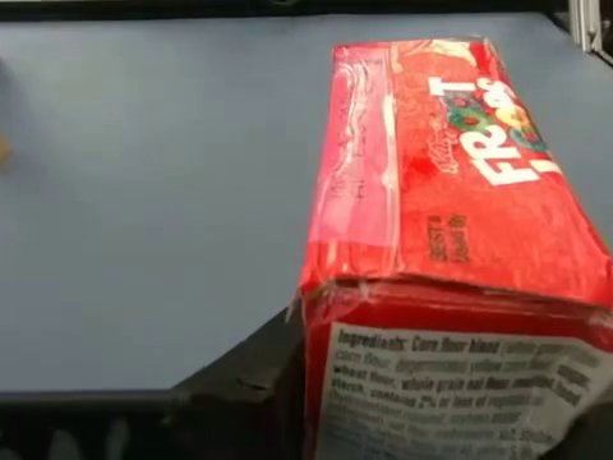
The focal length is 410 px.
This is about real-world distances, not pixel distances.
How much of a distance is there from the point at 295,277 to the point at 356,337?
6.09 inches

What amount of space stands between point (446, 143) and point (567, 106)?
32.3 cm

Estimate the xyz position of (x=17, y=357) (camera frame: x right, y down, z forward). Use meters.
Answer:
(-0.123, 0.055, 0.190)

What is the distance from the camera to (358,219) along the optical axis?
60 mm

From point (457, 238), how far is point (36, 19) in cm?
55.4

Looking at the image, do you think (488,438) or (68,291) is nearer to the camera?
(488,438)

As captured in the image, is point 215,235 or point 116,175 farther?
point 116,175

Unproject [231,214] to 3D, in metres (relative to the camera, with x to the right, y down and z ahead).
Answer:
(-0.042, -0.009, 0.244)

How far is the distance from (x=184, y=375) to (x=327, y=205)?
0.143m

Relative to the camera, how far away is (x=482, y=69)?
90 mm

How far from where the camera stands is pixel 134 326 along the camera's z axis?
0.644 ft

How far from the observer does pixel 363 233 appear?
5.8cm

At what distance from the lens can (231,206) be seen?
24.9 centimetres

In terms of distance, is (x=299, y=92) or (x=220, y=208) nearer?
(x=220, y=208)

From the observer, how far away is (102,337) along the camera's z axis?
19.3 centimetres

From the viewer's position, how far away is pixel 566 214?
2.26 inches

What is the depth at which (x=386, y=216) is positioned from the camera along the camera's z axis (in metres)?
0.060

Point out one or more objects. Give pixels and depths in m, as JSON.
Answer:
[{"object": "box", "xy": [462, 217], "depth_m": 0.058}]
